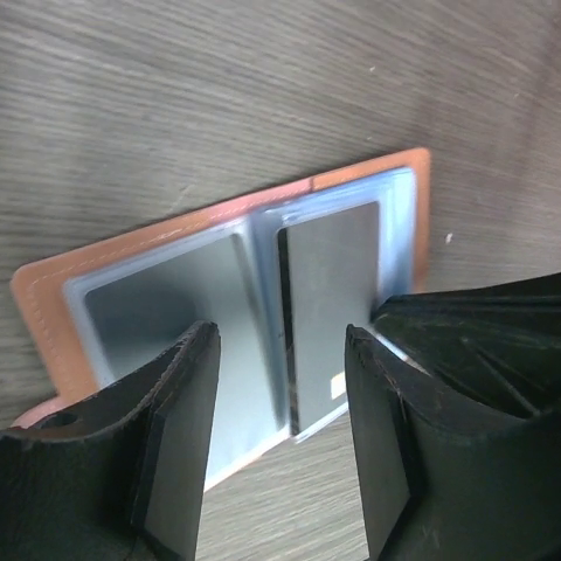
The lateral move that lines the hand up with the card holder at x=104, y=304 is 5.3 cm left.
